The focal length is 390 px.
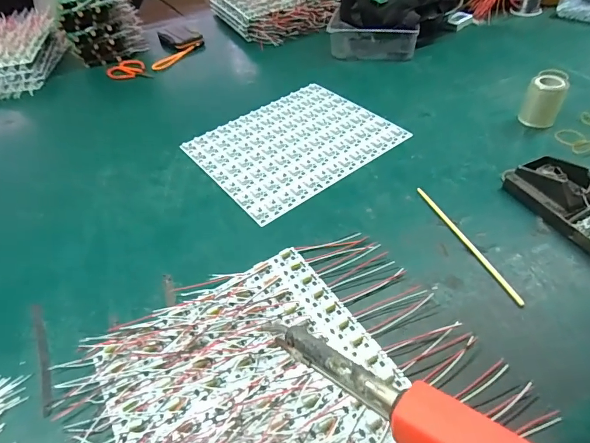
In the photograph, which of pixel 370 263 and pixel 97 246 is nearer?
pixel 370 263

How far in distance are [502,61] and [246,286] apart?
686mm

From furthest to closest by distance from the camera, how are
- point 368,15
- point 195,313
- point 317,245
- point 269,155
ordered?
point 368,15, point 269,155, point 317,245, point 195,313

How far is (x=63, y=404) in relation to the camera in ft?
1.21

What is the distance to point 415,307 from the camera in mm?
404

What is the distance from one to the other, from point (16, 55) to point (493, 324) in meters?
1.06

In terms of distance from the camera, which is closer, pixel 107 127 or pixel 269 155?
pixel 269 155

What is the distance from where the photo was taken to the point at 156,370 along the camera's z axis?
0.38 m

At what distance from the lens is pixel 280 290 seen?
436 millimetres

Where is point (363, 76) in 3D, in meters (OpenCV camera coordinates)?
(0.135, -0.288, 0.775)

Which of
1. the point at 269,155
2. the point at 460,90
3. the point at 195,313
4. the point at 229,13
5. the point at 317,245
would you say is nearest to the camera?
the point at 195,313

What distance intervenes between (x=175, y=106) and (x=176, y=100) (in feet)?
0.08

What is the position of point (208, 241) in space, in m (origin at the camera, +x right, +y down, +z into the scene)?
(-0.112, 0.026, 0.505)

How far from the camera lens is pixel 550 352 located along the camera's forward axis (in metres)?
0.36

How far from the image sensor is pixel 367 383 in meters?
0.21

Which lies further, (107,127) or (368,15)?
(368,15)

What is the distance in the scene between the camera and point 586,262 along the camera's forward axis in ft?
1.40

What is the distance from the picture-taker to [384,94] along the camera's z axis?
2.345ft

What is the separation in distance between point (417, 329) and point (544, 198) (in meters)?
0.24

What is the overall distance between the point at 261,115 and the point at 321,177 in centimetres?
21.2

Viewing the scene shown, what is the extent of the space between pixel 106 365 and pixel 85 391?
0.03 m

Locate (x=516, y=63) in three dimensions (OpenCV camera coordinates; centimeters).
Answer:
(42.9, -30.4, 75.5)

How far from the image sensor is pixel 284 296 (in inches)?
16.97
